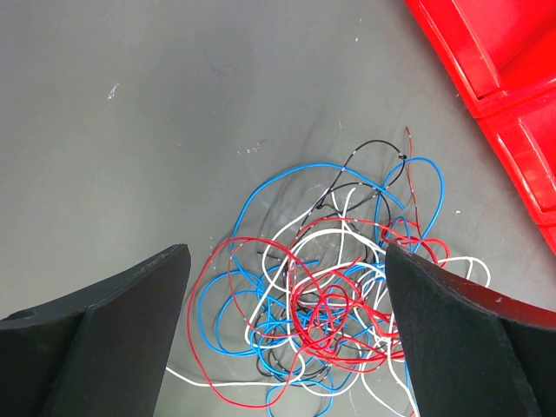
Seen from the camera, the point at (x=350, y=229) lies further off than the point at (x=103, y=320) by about 0.216 meters.
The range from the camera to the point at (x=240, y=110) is 0.265 meters.
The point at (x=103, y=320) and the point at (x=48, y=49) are 0.237 meters apart.
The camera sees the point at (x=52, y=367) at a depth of 0.064 meters.
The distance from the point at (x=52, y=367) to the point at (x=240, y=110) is 0.228 meters.
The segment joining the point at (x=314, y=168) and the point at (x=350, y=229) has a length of 0.062 meters.
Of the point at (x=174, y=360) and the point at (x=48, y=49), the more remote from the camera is the point at (x=174, y=360).
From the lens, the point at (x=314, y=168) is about 0.286 meters away.
